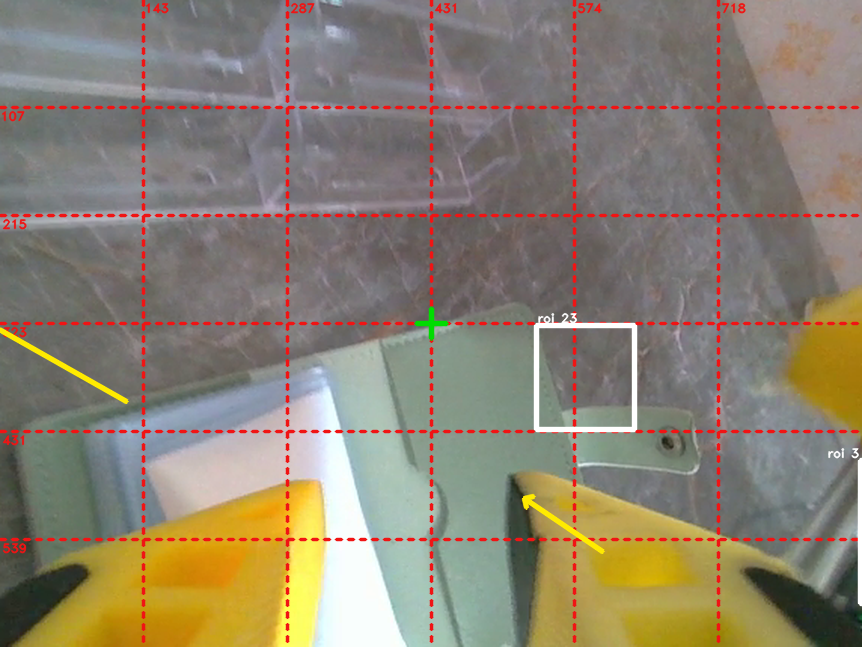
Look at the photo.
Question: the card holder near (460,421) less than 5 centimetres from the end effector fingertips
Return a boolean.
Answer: False

